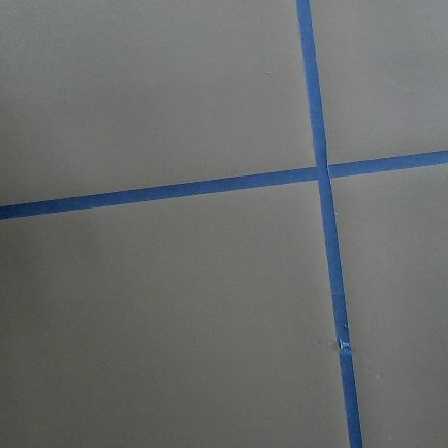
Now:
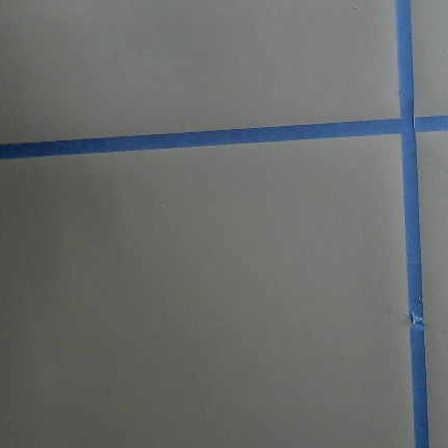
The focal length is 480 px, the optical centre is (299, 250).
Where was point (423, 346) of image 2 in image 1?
[352, 369]
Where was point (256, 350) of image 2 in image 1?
[201, 381]
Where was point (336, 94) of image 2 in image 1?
[257, 149]
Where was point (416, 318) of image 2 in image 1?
[343, 343]
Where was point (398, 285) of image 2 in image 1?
[325, 315]
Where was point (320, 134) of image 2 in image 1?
[246, 185]
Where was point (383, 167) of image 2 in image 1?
[304, 210]
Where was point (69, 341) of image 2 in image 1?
[33, 383]
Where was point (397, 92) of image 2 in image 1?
[312, 144]
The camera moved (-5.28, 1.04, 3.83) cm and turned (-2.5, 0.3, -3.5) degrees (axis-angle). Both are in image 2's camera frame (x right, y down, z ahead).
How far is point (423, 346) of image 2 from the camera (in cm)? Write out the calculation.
In image 1: (352, 369)
Lens distortion: small
Corrected for the turn = (352, 369) rotated by (2.5, -0.3, 3.5) degrees = (342, 350)
Shift in x = 342 - 423 = -81 px
Pixels from centre = 342 - 299 = 43 px
Depth = (focal length × move right - pixels from centre × move ahead) / shift = (480 × (-5.28) - 43 × 3.83) / (-81) = (-2534.4 - 164.69) / (-81) = -2699.09 / (-81) = 33.3 cm
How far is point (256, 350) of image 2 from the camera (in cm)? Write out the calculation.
In image 1: (201, 381)
Lens distortion: small
Corrected for the turn = (201, 381) rotated by (2.5, -0.3, 3.5) degrees = (192, 353)
Shift in x = 192 - 256 = -64 px
Pixels from centre = 192 - 299 = -107 px
Depth = (focal length × move right - pixels from centre × move ahead) / shift = (480 × (-5.28) - (-107) × 3.83) / (-64) = (-2534.4 - (-409.81)) / (-64) = -2124.59 / (-64) = 33.2 cm
